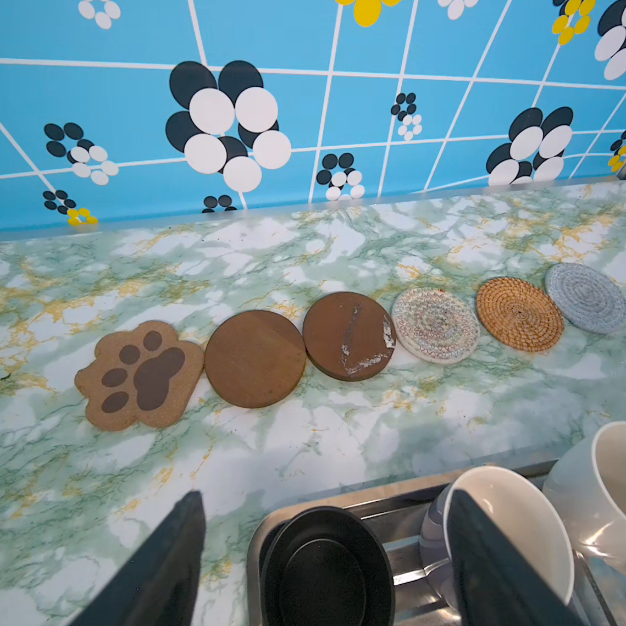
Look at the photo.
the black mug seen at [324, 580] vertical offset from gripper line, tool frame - down by 9.0 inches
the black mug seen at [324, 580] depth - 11.4 inches
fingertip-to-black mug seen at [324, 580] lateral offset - right by 0.1 inches
